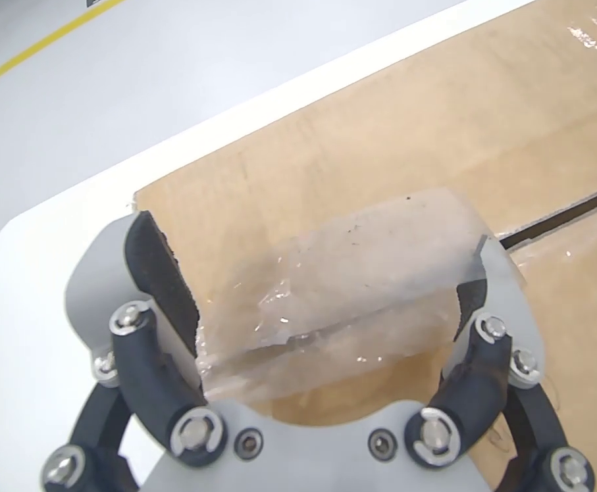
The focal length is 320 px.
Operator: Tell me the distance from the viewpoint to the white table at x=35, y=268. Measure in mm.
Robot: Somewhere near 428 mm.
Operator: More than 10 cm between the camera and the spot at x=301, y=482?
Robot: no
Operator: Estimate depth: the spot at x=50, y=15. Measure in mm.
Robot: 1702 mm or so.
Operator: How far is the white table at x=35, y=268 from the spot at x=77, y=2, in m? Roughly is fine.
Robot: Just about 2.08 m.
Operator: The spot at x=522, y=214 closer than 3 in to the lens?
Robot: no
